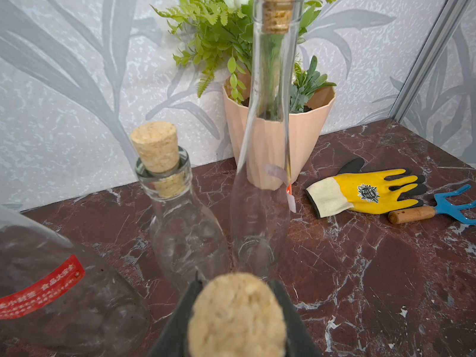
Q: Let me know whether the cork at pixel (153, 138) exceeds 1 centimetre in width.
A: yep
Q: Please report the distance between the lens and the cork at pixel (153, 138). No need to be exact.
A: I'd estimate 10 centimetres.
